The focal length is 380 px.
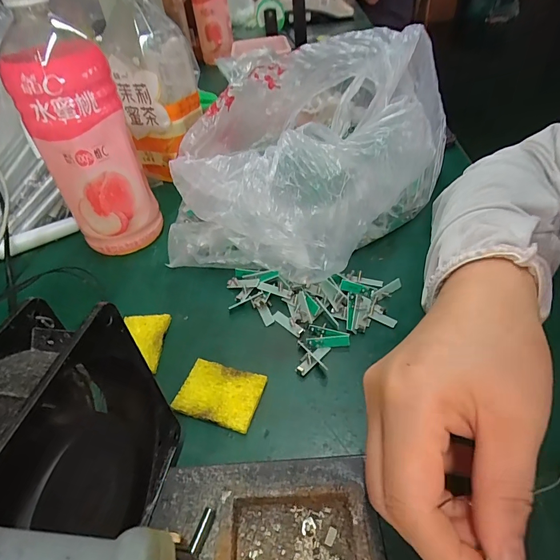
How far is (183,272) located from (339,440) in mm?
210

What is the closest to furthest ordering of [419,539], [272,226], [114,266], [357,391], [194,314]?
[419,539], [357,391], [272,226], [194,314], [114,266]

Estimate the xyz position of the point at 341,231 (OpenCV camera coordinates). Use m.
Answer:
(0.049, -0.038, 0.299)

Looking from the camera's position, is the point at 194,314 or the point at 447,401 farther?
the point at 194,314

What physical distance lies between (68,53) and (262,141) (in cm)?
17.5

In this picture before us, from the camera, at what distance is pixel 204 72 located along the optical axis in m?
0.940

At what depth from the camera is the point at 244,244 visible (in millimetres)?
325

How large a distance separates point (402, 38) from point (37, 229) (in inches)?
17.24

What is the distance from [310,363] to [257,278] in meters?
0.097

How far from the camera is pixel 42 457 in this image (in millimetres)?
152

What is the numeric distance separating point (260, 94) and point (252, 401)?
0.298m

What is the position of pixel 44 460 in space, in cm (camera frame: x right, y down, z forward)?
(-9.5, 7.3, 15.2)

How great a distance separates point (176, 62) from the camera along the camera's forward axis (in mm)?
436

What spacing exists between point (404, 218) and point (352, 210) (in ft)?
0.383

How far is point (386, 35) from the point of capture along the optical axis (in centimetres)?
40.3

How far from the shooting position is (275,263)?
32.6 centimetres

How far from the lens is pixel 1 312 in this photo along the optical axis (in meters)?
0.333

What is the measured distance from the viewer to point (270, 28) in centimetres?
91.8

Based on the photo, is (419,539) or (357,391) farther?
(357,391)

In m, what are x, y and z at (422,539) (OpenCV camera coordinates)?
(0.052, 0.095, 0.138)

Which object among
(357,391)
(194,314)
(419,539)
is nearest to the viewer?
(419,539)

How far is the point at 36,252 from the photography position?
40.7 centimetres

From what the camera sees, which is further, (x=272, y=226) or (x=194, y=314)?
(x=194, y=314)
